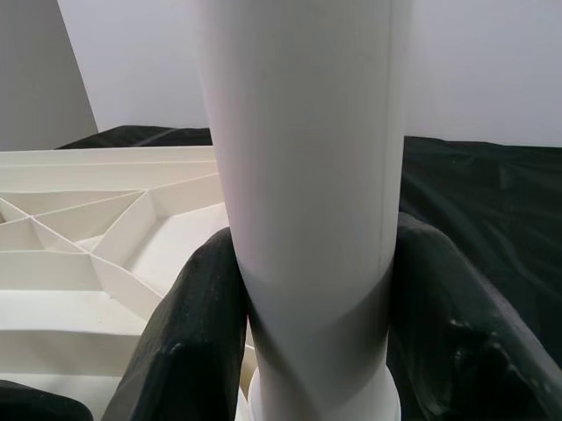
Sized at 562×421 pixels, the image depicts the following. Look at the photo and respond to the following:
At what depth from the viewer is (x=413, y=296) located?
6.6 cm

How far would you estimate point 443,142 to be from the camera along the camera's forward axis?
0.549m

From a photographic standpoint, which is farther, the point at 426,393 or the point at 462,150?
the point at 462,150

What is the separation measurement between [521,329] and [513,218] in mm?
416

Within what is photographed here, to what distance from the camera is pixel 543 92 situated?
46.4 cm

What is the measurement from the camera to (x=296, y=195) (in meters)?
0.061

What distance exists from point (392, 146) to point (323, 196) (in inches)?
0.63

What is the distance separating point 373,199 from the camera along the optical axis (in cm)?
6.4

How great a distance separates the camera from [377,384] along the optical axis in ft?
0.276

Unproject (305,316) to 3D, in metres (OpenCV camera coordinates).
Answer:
(0.004, 0.021, 0.069)

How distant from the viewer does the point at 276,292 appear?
2.75 inches

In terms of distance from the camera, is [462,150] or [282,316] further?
[462,150]

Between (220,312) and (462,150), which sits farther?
(462,150)

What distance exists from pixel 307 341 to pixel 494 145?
1.806 ft

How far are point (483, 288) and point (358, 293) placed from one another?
0.021 metres

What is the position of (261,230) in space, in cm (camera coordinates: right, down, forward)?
(-0.4, 0.4, 6.6)

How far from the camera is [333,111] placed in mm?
57

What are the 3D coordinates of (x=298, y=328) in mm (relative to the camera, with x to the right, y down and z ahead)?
(3, 24, 71)

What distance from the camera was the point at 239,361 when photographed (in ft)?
0.240

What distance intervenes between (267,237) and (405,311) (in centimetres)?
3.1

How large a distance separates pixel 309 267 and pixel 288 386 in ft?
0.110
